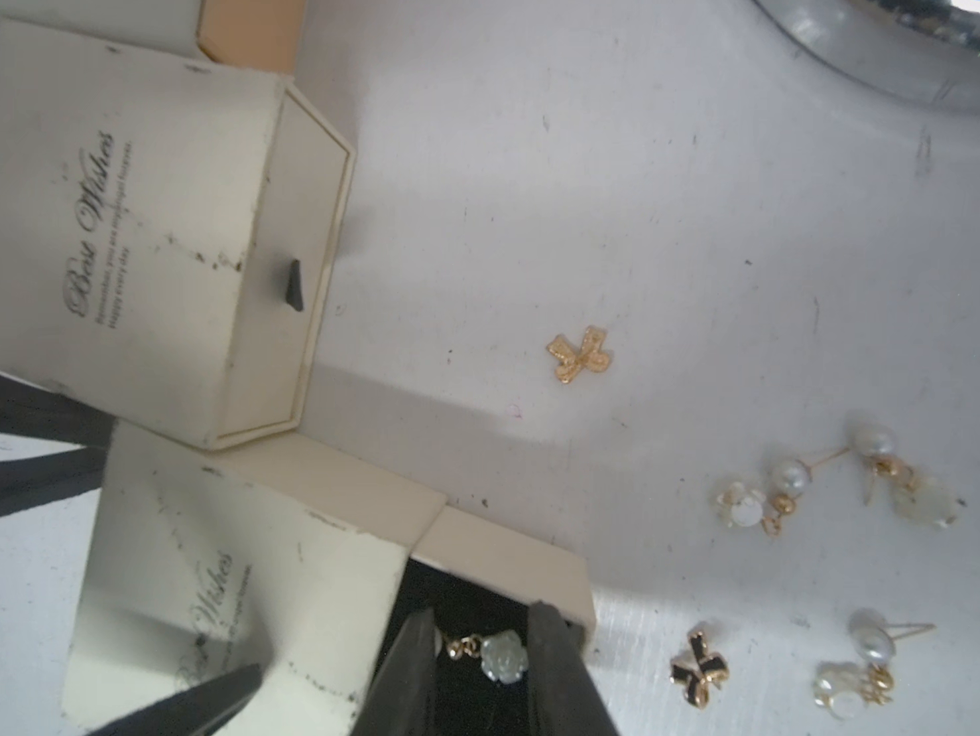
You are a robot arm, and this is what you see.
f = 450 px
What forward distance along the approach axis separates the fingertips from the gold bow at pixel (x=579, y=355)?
4.9 cm
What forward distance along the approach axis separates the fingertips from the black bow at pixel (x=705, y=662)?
1.2 cm
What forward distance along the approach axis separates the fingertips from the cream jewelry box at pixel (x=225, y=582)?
1.2 cm
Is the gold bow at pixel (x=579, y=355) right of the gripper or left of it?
right
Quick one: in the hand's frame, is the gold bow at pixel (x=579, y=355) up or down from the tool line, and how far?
up 3.7 cm
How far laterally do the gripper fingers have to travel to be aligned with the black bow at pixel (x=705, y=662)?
right 6.6 cm
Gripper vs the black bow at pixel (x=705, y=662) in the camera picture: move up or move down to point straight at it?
down
